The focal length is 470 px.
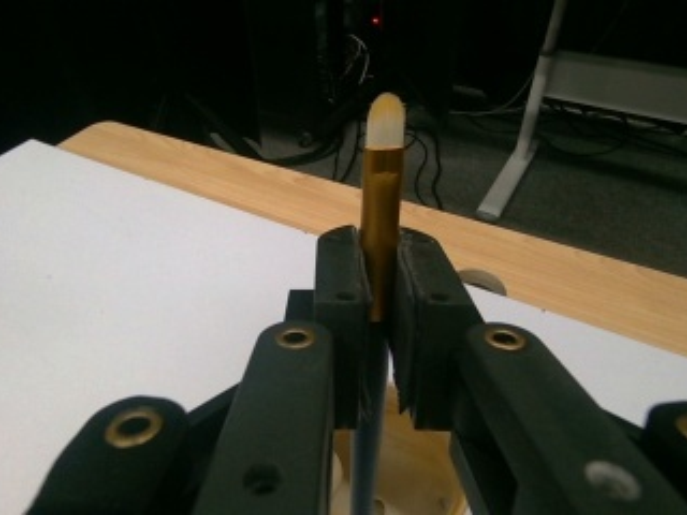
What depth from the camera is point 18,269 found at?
1.303 ft

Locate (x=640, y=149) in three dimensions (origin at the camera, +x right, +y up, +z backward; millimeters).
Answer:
(1067, 389, -1681)

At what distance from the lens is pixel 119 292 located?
0.370 meters

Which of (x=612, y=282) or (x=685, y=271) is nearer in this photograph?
(x=612, y=282)

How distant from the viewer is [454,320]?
77 millimetres

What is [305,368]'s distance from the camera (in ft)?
0.217

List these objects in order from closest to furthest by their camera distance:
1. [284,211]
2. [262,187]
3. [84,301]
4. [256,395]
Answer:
[256,395], [84,301], [284,211], [262,187]

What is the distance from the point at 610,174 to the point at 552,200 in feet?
0.877

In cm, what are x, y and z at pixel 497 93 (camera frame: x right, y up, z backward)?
(60.9, 65.3, -185.9)

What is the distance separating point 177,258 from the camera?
1.300 ft

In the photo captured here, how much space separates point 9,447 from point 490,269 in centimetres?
36.3

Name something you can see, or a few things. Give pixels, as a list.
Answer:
- pen (381, 162)

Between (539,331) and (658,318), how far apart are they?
0.338 feet

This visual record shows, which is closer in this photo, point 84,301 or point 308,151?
point 84,301

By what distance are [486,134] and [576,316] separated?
160.2 cm

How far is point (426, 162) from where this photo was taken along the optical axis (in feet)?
5.594

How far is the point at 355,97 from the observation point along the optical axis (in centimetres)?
177.9

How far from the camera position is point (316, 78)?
5.054ft
